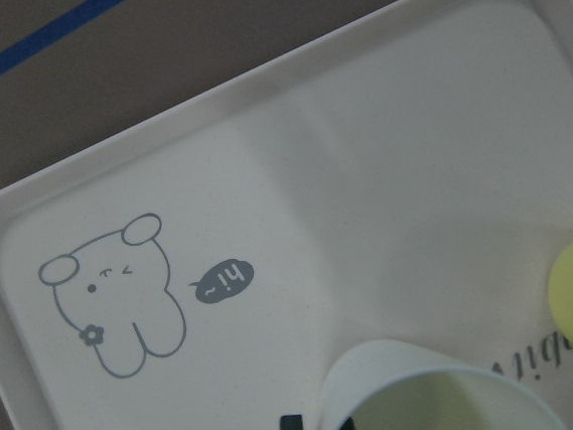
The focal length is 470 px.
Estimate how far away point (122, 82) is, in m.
0.224
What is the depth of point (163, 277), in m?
0.213
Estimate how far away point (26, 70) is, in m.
0.224
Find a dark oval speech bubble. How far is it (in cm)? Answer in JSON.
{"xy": [229, 278], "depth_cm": 21.4}
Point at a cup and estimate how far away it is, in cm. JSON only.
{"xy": [386, 394], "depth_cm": 20.9}
